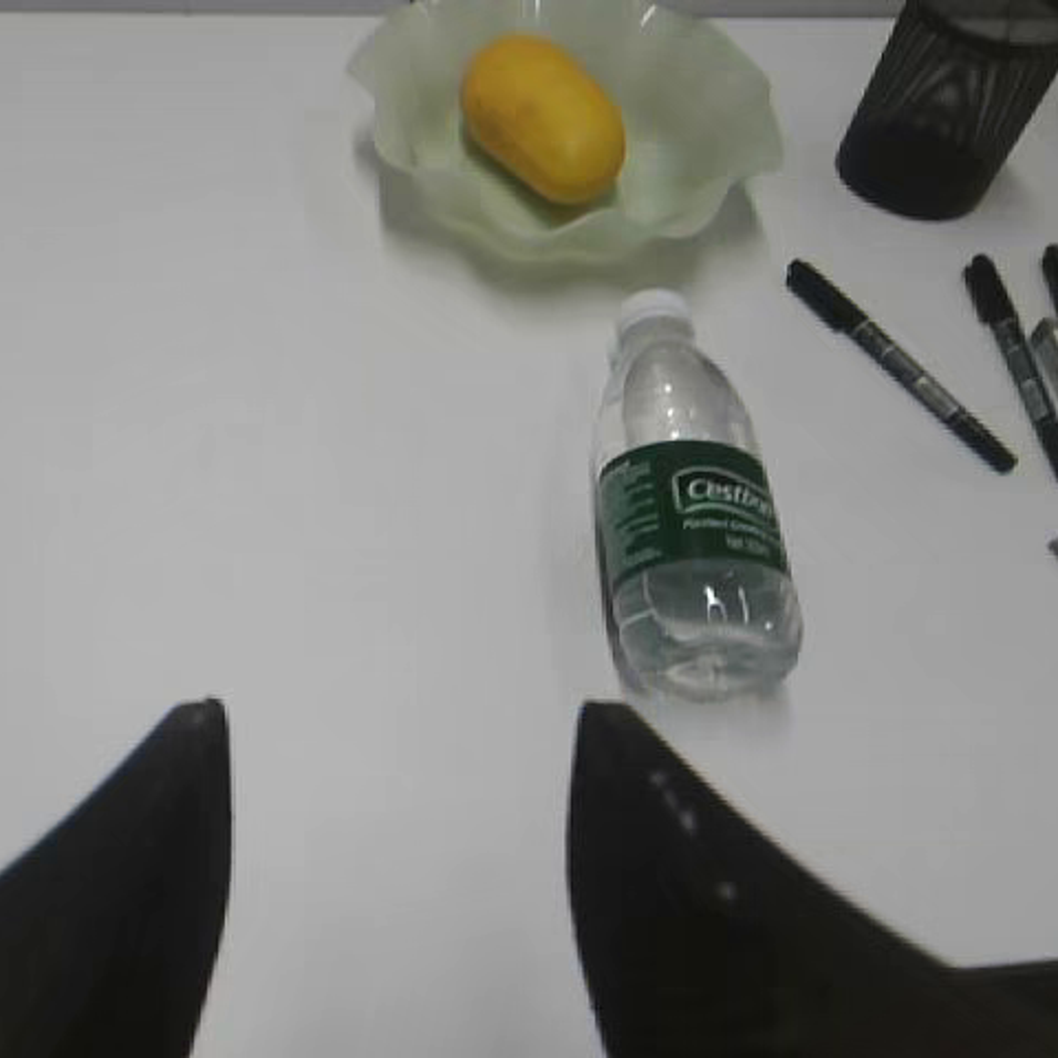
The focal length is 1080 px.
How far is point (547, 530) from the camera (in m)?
0.424
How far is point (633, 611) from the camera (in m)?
0.363
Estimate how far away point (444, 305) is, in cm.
50.3
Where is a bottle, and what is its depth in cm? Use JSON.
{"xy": [699, 594], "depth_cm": 35.4}
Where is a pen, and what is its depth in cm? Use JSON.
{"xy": [807, 285], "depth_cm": 51.8}
